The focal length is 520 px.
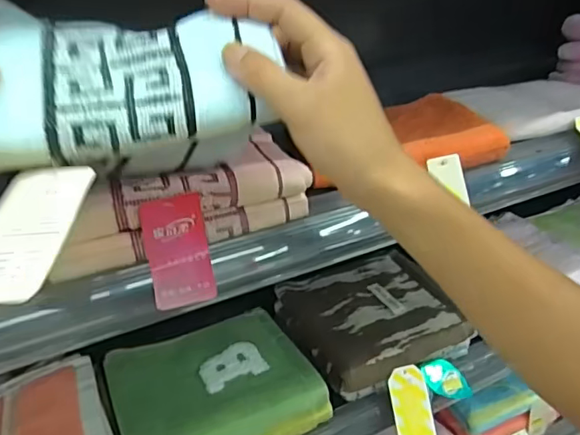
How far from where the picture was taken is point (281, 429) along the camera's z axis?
1.667 feet

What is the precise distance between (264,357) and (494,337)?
12.11 inches

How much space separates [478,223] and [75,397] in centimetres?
43.4

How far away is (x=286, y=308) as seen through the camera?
2.100 feet

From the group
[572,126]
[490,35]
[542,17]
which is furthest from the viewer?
[490,35]

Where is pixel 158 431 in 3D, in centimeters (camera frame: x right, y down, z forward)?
(-11.4, 19.0, 48.2)

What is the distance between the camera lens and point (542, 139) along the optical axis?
0.52m

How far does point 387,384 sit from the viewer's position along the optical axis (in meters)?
0.55

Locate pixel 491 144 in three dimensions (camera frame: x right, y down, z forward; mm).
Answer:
(192, -69, 474)

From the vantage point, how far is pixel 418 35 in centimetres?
92.4

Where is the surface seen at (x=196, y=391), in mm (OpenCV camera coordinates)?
(-89, 172, 531)

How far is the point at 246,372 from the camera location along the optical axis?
1.791 ft

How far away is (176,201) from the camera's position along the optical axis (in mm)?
371

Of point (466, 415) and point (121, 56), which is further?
point (466, 415)

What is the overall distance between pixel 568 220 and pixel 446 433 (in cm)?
40.4

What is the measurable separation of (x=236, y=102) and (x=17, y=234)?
4.91 inches

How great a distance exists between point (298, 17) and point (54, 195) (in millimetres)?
157

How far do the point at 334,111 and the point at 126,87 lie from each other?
0.11m

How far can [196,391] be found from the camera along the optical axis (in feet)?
1.74

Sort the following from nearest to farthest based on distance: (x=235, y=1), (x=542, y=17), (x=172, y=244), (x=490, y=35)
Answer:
(x=235, y=1) → (x=172, y=244) → (x=542, y=17) → (x=490, y=35)

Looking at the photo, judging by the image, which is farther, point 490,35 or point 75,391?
point 490,35

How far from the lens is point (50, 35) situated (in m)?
0.30

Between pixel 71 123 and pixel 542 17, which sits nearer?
pixel 71 123
